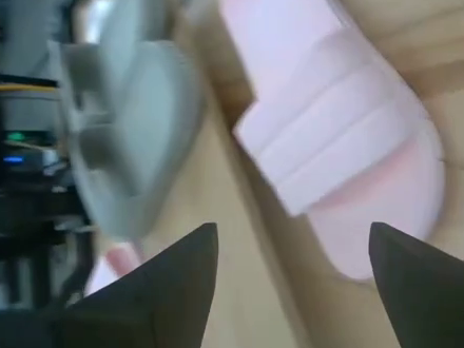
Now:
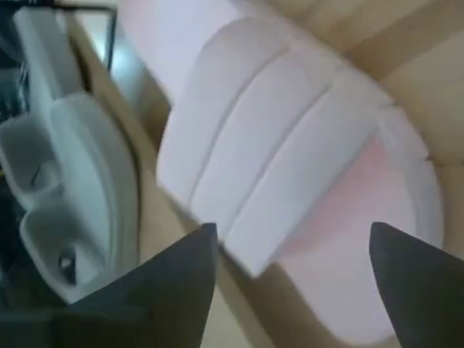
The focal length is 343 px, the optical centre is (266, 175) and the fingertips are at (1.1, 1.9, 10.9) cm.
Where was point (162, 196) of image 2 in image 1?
[222, 143]
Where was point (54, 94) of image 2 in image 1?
[143, 33]
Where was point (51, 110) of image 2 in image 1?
[134, 46]
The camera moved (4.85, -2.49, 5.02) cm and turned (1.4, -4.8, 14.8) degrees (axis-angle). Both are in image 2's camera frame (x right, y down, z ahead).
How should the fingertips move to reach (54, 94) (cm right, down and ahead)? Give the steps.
Same point in image 1: (143, 33)
Lens distortion: small
Corrected for the turn = (143, 33) rotated by (-1.4, 4.8, -14.8) degrees = (146, 78)
Parallax in x = 146 − 54 = 92 px
Pixels from centre = 146 − 266 = -120 px
Depth = (focal length × move right − pixels from centre × move ahead) ÷ parallax = (343 × 4.85 − (-120) × 5.02) ÷ 92 = (1663.55 − (-602.4)) ÷ 92 = 2265.95 ÷ 92 = 24.6 cm
Right of the camera = (x − centre x) × depth ÷ focal length = (54 − 266) × 24.6 ÷ 343 = -15.2 cm
Down from the camera = (y − centre y) × depth ÷ focal length = (94 − 175) × 24.6 ÷ 343 = -5.8 cm
From the fingertips = (right, down, depth) − fingertips = (-15.2, -5.8, 24.6) − (1.1, 1.9, 10.9) = (-16.3, -7.7, 13.7) cm
Would closing now pinch that exact spot? no
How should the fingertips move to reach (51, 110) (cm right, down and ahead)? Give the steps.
Same point in image 1: (134, 46)
Lens distortion: small
Corrected for the turn = (134, 46) rotated by (-1.4, 4.8, -14.8) degrees = (141, 92)
Parallax in x = 141 − 51 = 90 px
Pixels from centre = 141 − 266 = -125 px
Depth = (focal length × move right − pixels from centre × move ahead) ÷ parallax = (343 × 4.85 − (-125) × 5.02) ÷ 90 = (1663.55 − (-627.5)) ÷ 90 = 2291.05 ÷ 90 = 25.5 cm
Right of the camera ≈ -16.2 cm
Down from the camera ≈ -4.9 cm
From the fingertips = (right, down, depth) − fingertips = (-16.2, -4.9, 25.5) − (1.1, 1.9, 10.9) = (-17.3, -6.8, 14.6) cm
Would closing now pinch that exact spot? no
